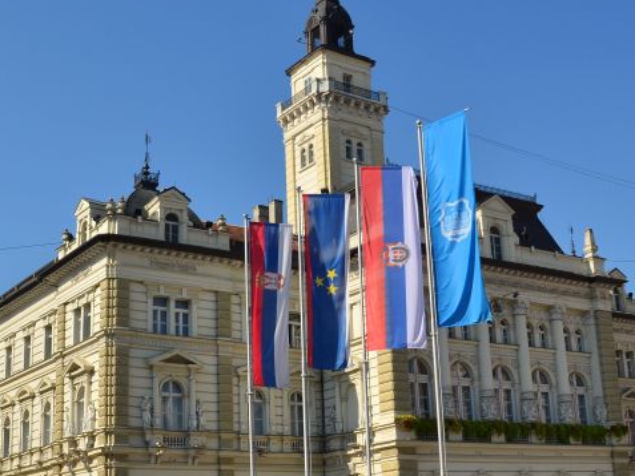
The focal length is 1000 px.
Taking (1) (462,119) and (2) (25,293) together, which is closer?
(1) (462,119)

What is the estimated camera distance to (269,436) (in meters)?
46.6

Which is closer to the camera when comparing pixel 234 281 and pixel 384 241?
pixel 384 241

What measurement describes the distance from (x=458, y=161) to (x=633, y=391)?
138ft

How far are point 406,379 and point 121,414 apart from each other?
499 inches

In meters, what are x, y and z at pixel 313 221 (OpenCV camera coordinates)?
(-0.11, -0.46, 27.93)

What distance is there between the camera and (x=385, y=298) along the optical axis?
25.6 metres

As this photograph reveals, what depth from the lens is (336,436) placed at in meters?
47.1

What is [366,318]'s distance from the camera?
2570 centimetres

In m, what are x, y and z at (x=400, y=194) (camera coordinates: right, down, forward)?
(2.13, -1.11, 25.83)

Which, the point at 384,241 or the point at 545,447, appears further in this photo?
the point at 545,447

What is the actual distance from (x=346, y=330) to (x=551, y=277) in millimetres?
26795

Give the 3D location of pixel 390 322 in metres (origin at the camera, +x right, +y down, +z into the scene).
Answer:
(1.87, 2.16, 25.49)

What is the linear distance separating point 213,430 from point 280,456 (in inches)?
141

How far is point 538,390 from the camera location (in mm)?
50476

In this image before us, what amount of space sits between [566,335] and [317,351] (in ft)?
93.3

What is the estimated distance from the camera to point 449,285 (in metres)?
24.5

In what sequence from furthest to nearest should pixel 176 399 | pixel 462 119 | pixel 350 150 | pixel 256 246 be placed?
1. pixel 350 150
2. pixel 176 399
3. pixel 256 246
4. pixel 462 119

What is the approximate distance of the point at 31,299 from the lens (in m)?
52.1

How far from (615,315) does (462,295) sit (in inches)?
1648

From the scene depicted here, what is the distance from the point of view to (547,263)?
52950 millimetres

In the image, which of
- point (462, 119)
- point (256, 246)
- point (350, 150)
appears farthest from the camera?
point (350, 150)

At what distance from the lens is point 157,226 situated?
46214 mm
